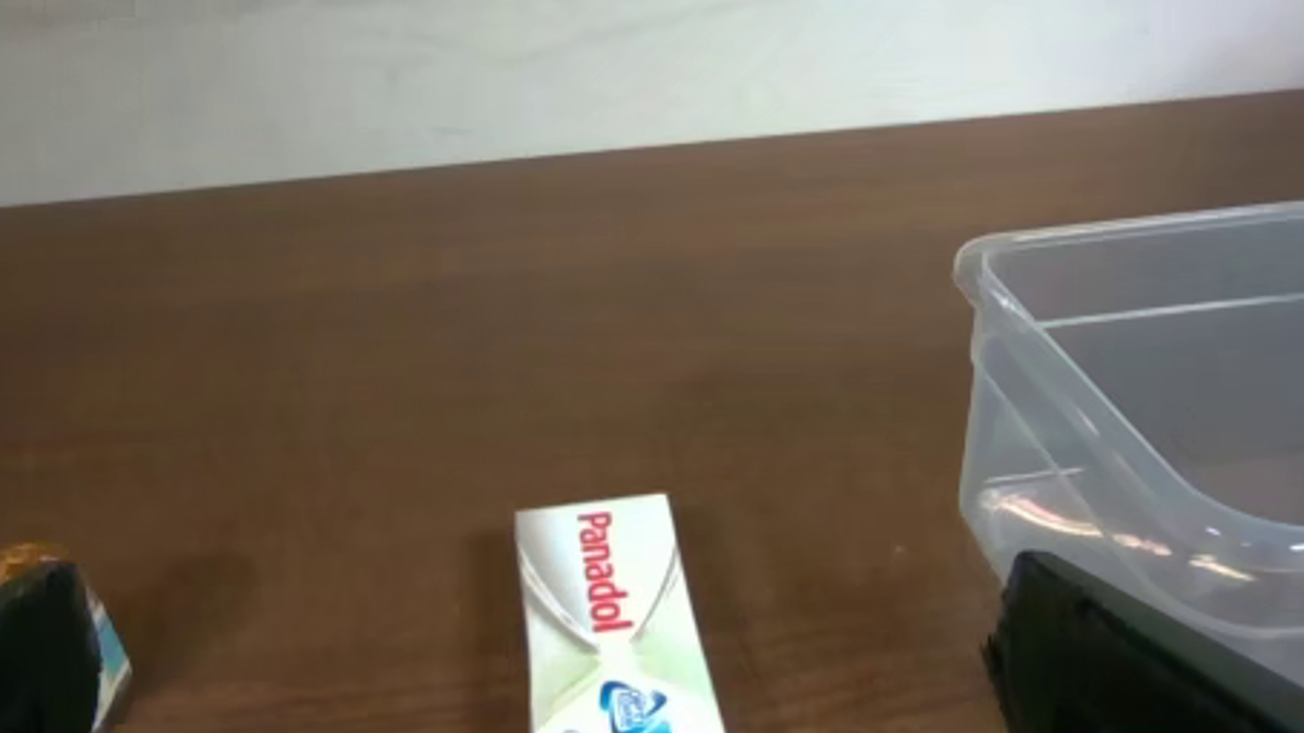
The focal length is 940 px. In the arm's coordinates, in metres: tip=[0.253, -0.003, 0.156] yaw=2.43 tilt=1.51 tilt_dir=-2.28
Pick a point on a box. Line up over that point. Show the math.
Box: pixel (624, 702)
Where the gripper would land: below the image
Gap right in the image ≈ 0.009 m
Gap up in the image ≈ 0.087 m
Image right, in the arm's axes = (cos(yaw), sin(yaw)) = (cos(2.43), sin(2.43)) = (-0.757, 0.653)
Image up, in the arm's axes = (-sin(yaw), cos(yaw)) = (-0.653, -0.757)
Move = gap right * image right + gap up * image up = 0.009 * (-0.757, 0.653) + 0.087 * (-0.653, -0.757) = (-0.064, -0.060) m
Goal = tip + move = (0.253, -0.003) + (-0.064, -0.060) = (0.189, -0.063) m
Distance to move = sqrt((-0.064)^2 + (-0.060)^2) = 0.088 m
Lined up already (within 0.02 m)? 0.088 >= 0.02, so no
